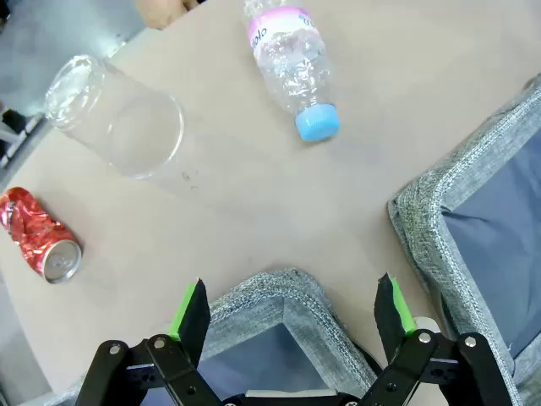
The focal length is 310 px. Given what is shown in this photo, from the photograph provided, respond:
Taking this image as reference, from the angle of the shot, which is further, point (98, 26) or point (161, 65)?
point (98, 26)

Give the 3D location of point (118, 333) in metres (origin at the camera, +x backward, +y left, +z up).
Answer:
(-0.257, 0.152, -0.124)

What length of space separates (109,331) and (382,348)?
256 millimetres

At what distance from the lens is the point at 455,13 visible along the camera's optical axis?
0.237 m

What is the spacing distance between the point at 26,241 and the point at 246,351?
0.791 feet

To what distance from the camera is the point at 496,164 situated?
21.1 cm

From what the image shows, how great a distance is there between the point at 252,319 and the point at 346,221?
0.350 ft

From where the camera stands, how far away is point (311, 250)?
0.780 feet

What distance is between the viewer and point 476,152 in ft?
0.475

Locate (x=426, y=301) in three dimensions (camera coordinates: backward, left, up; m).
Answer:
(-0.218, -0.123, -0.075)

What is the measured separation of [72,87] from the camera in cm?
16.8

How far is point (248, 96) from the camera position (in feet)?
0.857

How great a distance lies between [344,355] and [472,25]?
0.332 meters

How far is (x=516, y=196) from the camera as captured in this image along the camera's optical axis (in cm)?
20.7

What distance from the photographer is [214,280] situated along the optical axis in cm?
24.8

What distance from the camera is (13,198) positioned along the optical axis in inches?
9.91

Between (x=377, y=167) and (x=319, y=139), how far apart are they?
0.052 meters

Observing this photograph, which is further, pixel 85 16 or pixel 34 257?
pixel 85 16

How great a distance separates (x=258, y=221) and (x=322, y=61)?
0.139 meters

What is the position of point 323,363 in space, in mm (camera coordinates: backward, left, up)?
(-218, -39, -122)

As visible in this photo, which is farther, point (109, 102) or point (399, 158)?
point (399, 158)

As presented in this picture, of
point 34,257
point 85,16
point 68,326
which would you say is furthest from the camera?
point 85,16

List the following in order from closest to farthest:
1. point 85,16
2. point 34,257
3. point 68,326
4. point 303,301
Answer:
point 303,301, point 34,257, point 68,326, point 85,16
